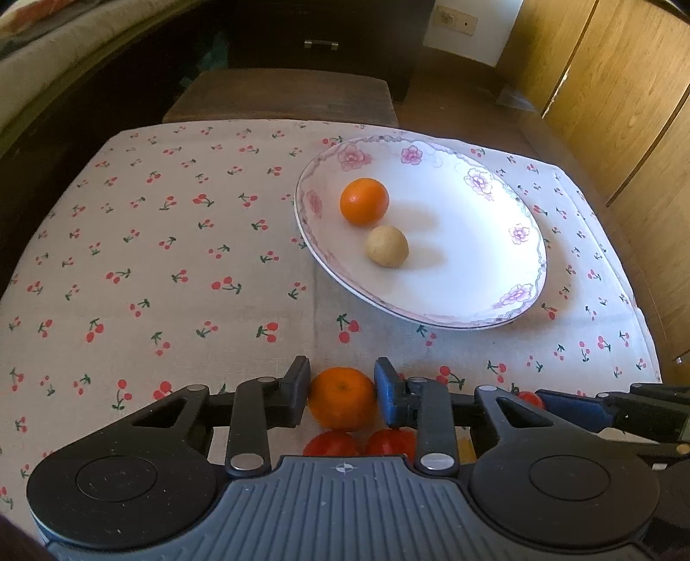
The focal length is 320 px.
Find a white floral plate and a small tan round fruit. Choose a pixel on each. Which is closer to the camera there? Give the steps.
White floral plate: at (473, 269), depth ≈ 22.0 cm
Small tan round fruit: at (387, 244), depth ≈ 19.4 cm
Compare the depths: 19.4 < 22.0
Answer: small tan round fruit
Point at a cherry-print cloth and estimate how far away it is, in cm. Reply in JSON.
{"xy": [171, 269], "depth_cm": 19.1}
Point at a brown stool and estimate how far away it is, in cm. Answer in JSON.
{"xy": [238, 92], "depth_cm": 32.9}
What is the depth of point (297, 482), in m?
0.06
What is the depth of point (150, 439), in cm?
6.1
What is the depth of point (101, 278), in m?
0.17
